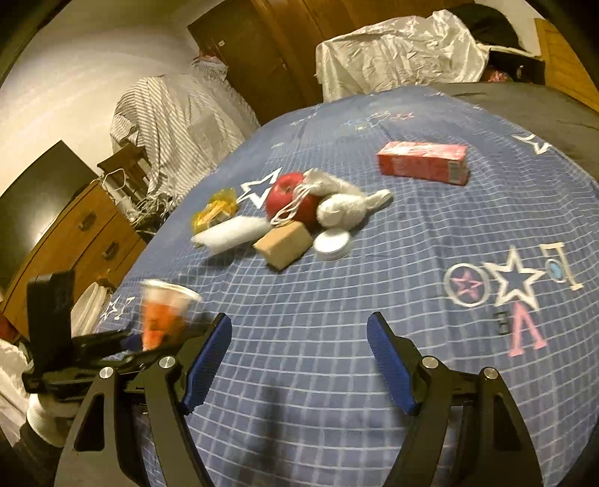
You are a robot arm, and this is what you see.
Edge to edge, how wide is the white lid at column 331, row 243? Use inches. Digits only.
1.4
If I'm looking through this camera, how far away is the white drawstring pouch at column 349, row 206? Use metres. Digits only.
0.226
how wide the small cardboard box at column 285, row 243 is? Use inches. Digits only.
2.0
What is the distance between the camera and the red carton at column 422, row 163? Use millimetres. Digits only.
239
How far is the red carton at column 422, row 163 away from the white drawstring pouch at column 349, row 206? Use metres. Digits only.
0.122
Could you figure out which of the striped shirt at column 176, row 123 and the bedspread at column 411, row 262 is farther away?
striped shirt
